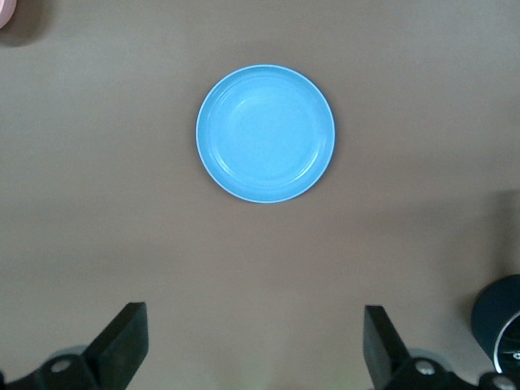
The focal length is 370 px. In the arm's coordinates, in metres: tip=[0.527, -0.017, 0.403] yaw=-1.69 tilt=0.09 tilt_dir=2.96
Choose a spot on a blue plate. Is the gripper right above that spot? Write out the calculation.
Blue plate: pixel (265, 125)
Where the gripper would land: (274, 164)
Offset right in the image ≈ -0.013 m
Offset up in the image ≈ 0.058 m
Image right, in the arm's axes = (cos(yaw), sin(yaw)) = (cos(-1.69), sin(-1.69)) = (-0.119, -0.993)
Image up, in the arm's axes = (-sin(yaw), cos(yaw)) = (0.993, -0.119)
Move = offset right × image right + offset up × image up = -0.013 × (-0.119, -0.993) + 0.058 × (0.993, -0.119) = (0.059, 0.006) m
Goal = tip + move = (0.527, -0.017) + (0.059, 0.006) = (0.586, -0.011) m
Distance to move = √(0.059² + 0.006²) = 0.059 m
Lined up (within 0.02 m)? 0.059 ≥ 0.02, so no
